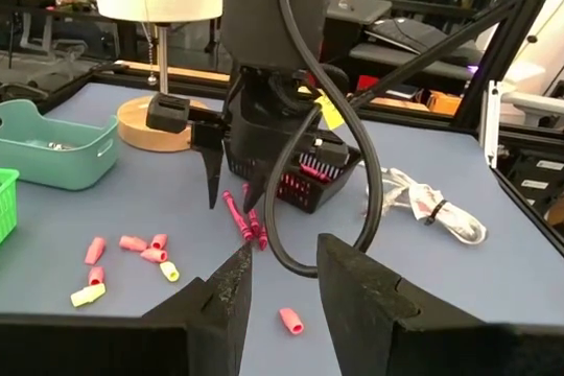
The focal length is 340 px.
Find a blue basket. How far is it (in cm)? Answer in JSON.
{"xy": [62, 153], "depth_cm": 34.6}
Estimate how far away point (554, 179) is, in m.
0.656
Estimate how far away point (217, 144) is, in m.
0.296
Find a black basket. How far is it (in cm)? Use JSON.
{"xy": [303, 191], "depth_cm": 38.0}
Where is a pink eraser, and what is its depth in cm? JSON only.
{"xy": [289, 318], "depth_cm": 27.1}
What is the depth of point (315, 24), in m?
0.187
